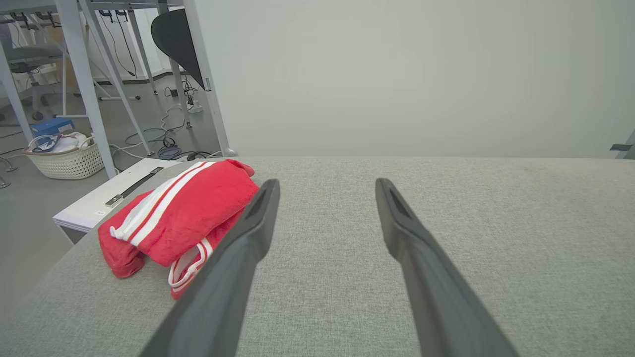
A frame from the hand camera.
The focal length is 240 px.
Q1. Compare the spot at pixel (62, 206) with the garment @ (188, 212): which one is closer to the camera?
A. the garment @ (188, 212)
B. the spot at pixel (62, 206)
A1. A

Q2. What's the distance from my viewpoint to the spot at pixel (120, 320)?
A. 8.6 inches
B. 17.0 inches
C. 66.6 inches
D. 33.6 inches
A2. A

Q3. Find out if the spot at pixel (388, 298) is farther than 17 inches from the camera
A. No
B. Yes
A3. A

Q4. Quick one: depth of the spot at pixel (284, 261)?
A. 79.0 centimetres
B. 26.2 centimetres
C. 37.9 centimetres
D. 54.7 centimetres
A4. B

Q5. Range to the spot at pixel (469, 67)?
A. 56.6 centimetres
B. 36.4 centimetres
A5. A

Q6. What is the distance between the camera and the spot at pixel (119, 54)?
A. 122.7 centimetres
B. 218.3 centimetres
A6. B

